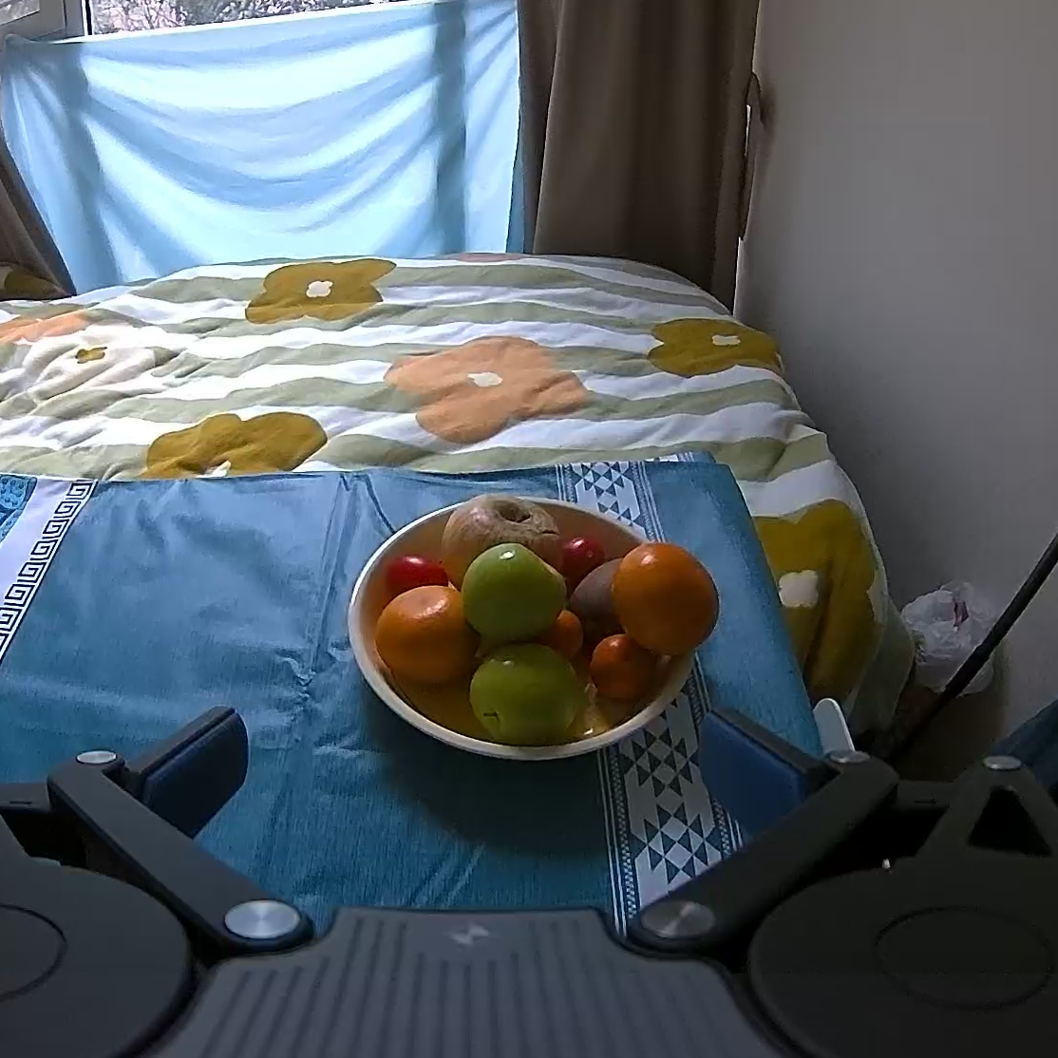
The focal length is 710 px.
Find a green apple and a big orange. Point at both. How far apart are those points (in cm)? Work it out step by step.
Green apple: pixel (523, 693), depth ≈ 33.9 cm
Big orange: pixel (666, 599), depth ≈ 35.5 cm
Offset across the image ≈ 8.7 cm
Depth offset = 35.5 − 33.9 = 1.6 cm
Total distance = √(offset across the image² + depth offset²) = √(8.7² + 1.6²) = 8.8 cm
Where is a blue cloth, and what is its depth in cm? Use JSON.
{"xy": [180, 599], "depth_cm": 45.3}
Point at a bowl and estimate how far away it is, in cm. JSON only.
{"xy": [365, 595], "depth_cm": 41.2}
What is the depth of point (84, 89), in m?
1.264
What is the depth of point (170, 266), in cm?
159.9
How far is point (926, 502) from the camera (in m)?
0.888
